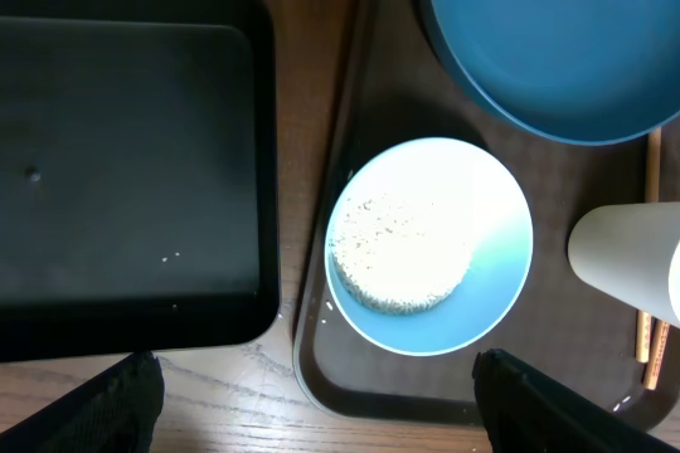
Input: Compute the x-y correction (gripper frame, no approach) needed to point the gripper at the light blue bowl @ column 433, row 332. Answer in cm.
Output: Right: 7 centimetres, down: 10 centimetres.
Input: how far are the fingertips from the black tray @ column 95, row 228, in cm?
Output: Roughly 20 centimetres.
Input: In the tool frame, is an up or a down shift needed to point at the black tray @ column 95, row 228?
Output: Down.
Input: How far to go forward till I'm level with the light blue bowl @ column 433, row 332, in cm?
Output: Roughly 12 centimetres.
